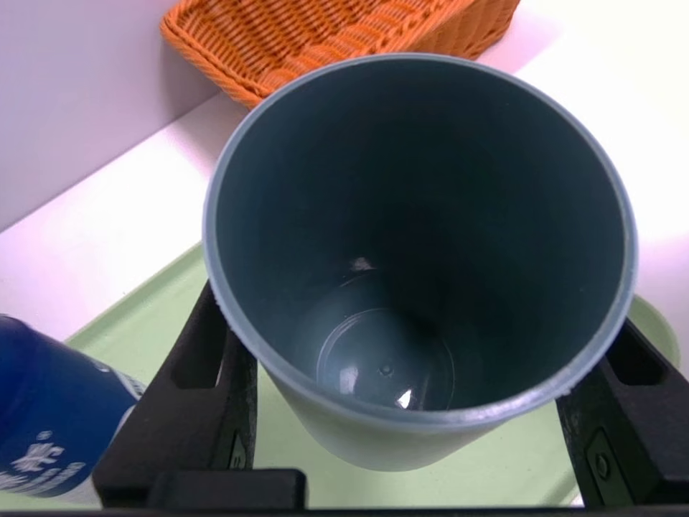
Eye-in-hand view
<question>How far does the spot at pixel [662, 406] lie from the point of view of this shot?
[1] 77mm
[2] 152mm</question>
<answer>[1] 77mm</answer>
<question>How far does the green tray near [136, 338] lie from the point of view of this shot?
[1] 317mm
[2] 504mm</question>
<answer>[1] 317mm</answer>
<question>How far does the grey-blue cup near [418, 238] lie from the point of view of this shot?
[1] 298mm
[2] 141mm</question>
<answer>[2] 141mm</answer>
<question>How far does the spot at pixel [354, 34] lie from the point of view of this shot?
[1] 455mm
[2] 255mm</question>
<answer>[1] 455mm</answer>
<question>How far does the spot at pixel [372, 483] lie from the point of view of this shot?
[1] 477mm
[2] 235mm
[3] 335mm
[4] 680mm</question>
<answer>[2] 235mm</answer>
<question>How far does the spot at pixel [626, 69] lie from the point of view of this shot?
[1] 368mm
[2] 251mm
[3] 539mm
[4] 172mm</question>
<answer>[1] 368mm</answer>
